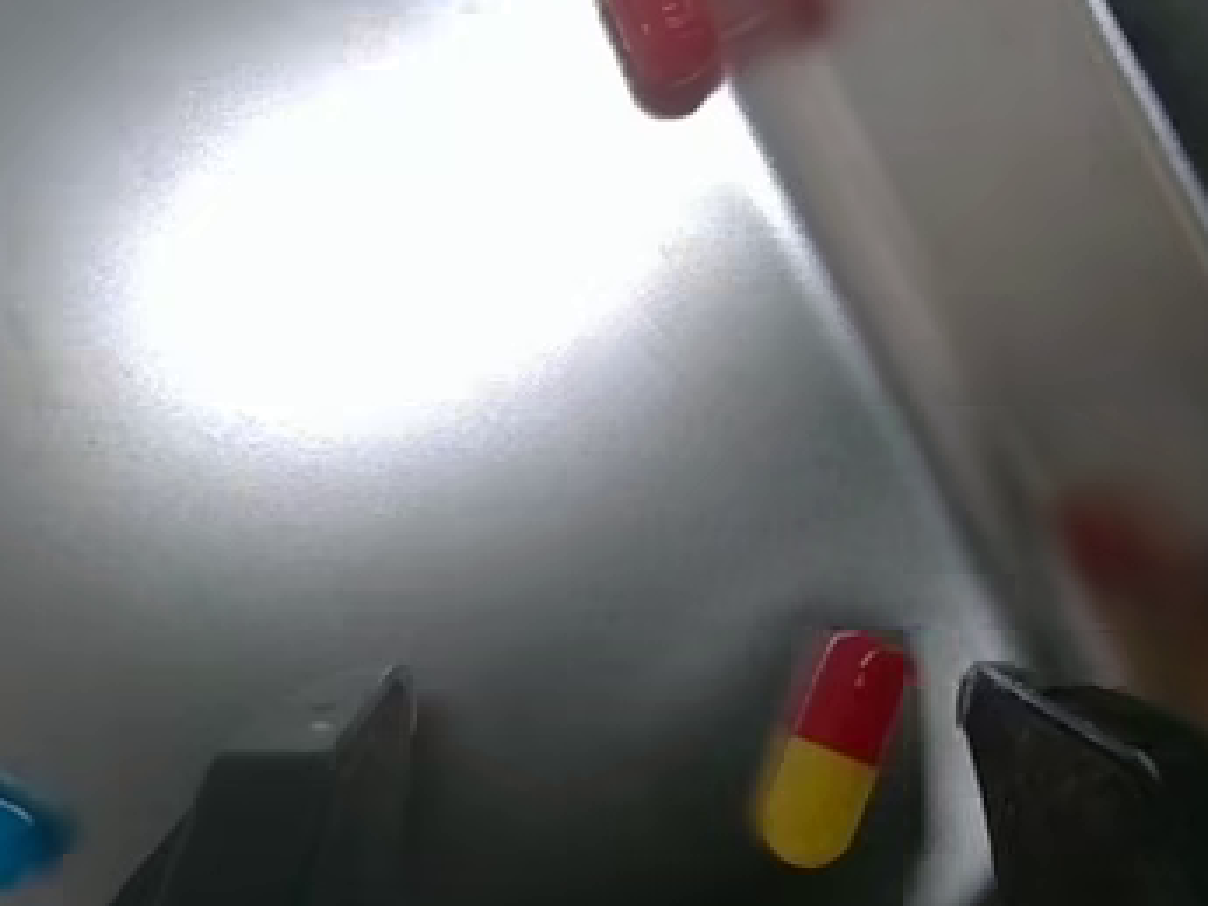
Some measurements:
Next: overall length of the red-yellow capsule at (821, 781).
Answer:
Approx. 2.0 cm.
In this picture, how far from the camera is the red-yellow capsule at (821, 781)?
Answer:
Approx. 11.4 cm.
